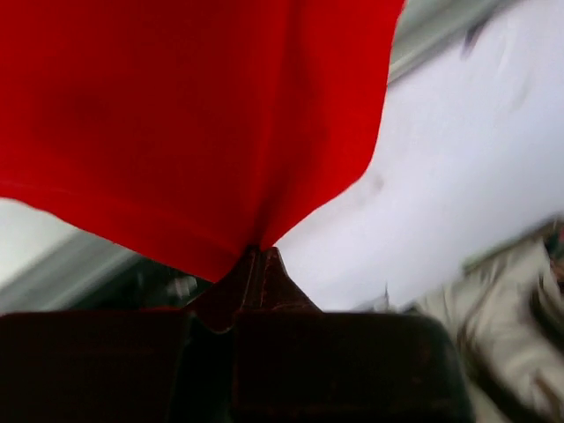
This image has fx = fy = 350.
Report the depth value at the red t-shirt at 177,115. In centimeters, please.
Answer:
12.7 centimeters
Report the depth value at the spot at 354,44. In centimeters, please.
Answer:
12.4 centimeters
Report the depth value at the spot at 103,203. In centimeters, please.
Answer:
14.0 centimeters
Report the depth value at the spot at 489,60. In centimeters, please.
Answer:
16.7 centimeters
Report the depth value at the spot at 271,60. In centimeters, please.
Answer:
12.3 centimeters
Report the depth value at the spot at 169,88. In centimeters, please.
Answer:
11.9 centimeters
